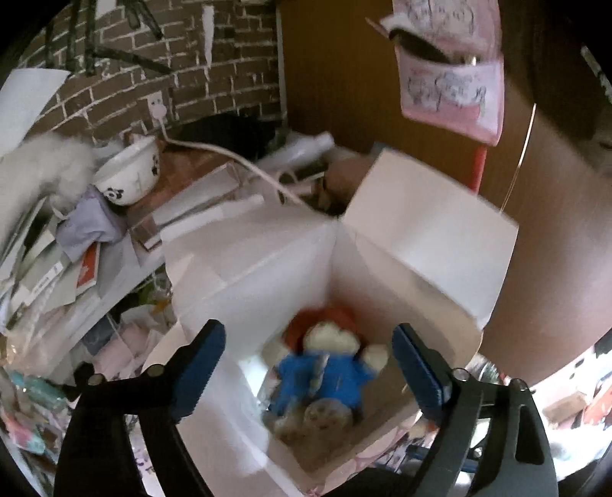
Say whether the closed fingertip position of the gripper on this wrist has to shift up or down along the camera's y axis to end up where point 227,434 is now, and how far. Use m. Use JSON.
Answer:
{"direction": "down", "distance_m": 0.059}

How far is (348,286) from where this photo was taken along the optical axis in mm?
233

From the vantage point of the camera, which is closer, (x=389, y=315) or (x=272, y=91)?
(x=389, y=315)

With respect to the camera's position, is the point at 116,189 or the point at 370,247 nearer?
the point at 370,247

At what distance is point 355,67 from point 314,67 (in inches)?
4.82

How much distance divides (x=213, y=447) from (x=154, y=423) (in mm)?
70

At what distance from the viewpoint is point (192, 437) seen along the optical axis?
9.2 centimetres

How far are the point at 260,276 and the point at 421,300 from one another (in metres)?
0.125

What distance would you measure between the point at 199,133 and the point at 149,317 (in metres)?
0.299

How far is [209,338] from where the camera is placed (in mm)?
90

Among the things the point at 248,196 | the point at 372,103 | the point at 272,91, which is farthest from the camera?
the point at 272,91

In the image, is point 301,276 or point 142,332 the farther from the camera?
point 142,332

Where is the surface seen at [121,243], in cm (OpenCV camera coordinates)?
(-27.0, -2.5, 26.7)

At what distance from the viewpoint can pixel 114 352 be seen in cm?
22.4

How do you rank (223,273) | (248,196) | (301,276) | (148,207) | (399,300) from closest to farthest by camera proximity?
(223,273) → (399,300) → (301,276) → (148,207) → (248,196)

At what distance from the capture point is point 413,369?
7.9 centimetres

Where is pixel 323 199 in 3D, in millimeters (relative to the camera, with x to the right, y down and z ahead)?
(28, -97, 364)

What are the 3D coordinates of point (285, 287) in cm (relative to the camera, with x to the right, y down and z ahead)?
(-1.8, 2.3, 20.1)

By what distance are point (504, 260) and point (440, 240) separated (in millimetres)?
51

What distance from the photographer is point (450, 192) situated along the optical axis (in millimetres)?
140

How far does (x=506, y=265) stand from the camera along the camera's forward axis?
0.118 metres

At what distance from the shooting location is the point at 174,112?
42.1 cm

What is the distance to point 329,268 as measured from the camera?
23.0cm

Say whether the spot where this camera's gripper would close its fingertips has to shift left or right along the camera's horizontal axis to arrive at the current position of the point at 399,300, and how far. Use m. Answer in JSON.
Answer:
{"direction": "right", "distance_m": 0.079}

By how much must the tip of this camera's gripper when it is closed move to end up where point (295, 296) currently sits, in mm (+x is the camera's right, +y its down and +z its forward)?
(-10, -2, 87)

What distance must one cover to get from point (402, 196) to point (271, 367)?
20.9cm

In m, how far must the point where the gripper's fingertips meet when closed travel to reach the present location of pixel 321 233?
0.083
